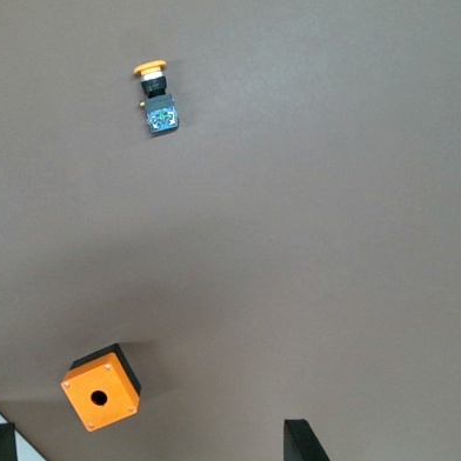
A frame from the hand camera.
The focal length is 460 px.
Give the distance from the end effector fingertips to the orange box seen at column 100, row 385. Round it. Say it as you would aloud.
Forty-two centimetres

